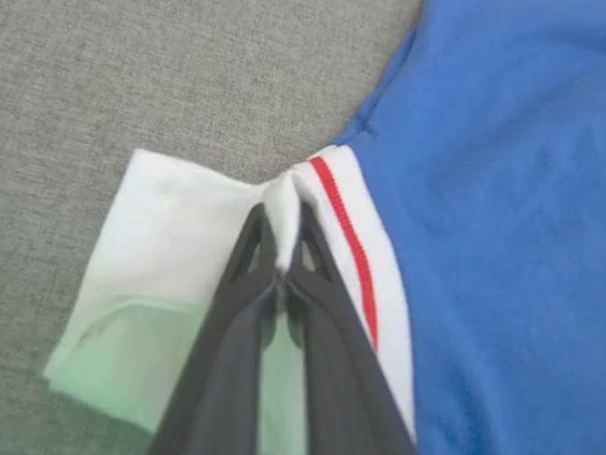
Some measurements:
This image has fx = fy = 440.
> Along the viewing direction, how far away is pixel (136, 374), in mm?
Around 105 millimetres
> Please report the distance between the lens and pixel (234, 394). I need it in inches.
Around 2.5 inches
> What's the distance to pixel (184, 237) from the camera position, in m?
Around 0.115 metres
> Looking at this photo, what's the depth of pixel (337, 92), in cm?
Around 14.9 centimetres
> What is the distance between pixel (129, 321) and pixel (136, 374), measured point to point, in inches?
Around 0.5 inches
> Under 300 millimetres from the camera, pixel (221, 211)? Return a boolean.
True
